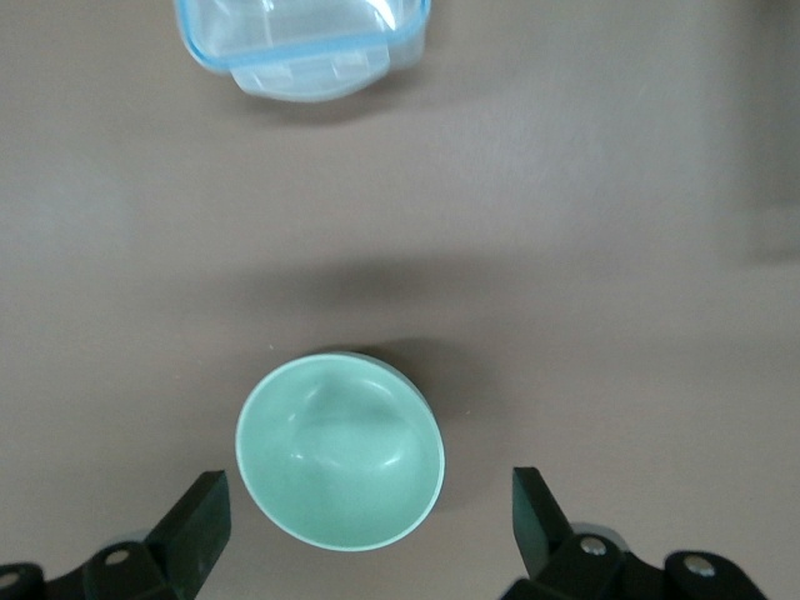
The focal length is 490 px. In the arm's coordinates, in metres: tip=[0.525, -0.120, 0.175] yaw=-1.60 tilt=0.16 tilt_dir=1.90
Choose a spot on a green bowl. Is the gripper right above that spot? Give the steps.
Green bowl: pixel (340, 450)
Spot straight below the gripper: (422, 344)
Gap right in the picture ~ -0.060 m
Gap up in the picture ~ -0.079 m
Picture right, in the arm's axes = (cos(yaw), sin(yaw)) = (cos(-1.60), sin(-1.60)) = (-0.029, -1.000)
Picture up, in the arm's axes = (-sin(yaw), cos(yaw)) = (1.000, -0.029)
Move = gap right * picture right + gap up * picture up = -0.060 * (-0.029, -1.000) + (-0.079) * (1.000, -0.029) = (-0.077, 0.062) m
New position = tip + move = (0.525, -0.120) + (-0.077, 0.062) = (0.448, -0.058) m
Length of the move = sqrt((-0.077)**2 + 0.062**2) = 0.099 m
Lined up (within 0.02 m)? 0.099 >= 0.02, so no
